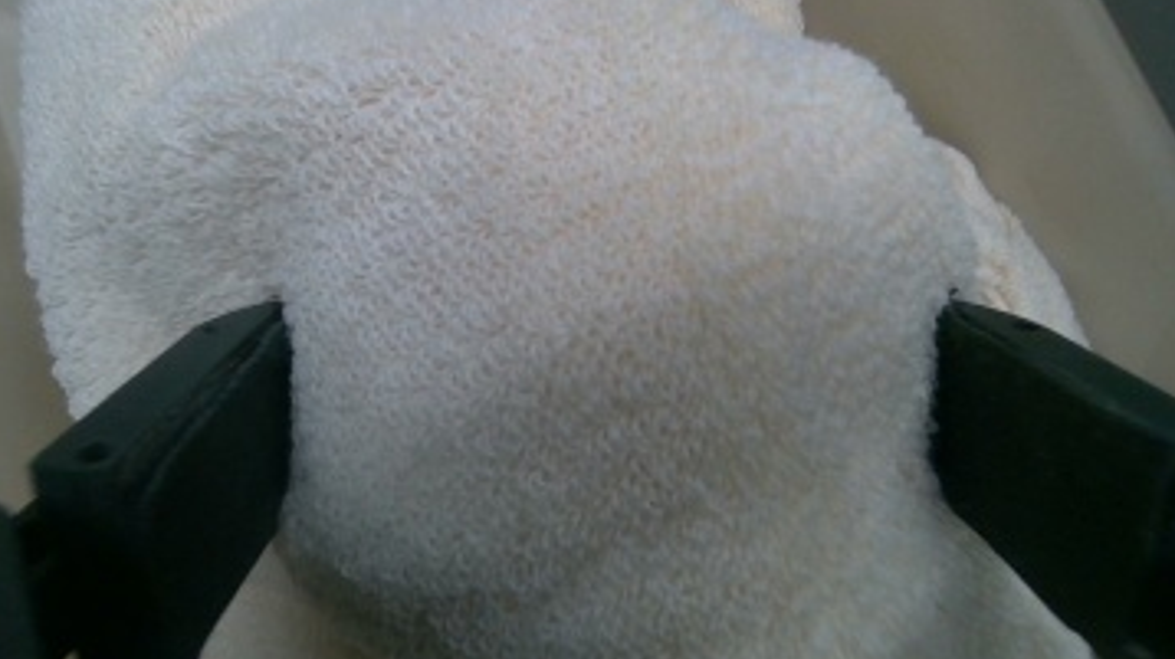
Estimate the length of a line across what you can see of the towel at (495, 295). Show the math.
True span: about 15.4 cm
Edges: (37, 295), (1065, 295)
Apparent span = 1065 - 37 = 1028 px
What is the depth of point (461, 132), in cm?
8.3
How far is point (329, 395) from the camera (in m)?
0.09
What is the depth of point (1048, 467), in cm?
7.2
